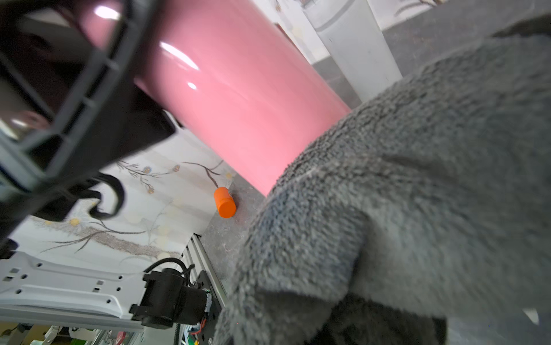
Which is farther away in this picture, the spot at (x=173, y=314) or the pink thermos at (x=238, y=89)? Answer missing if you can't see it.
the spot at (x=173, y=314)

